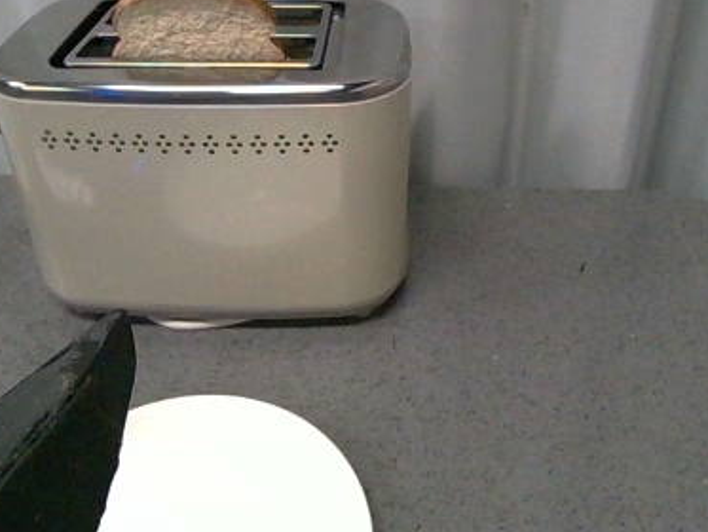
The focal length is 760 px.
* **gripper tip distance to the plate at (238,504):** 13.4in
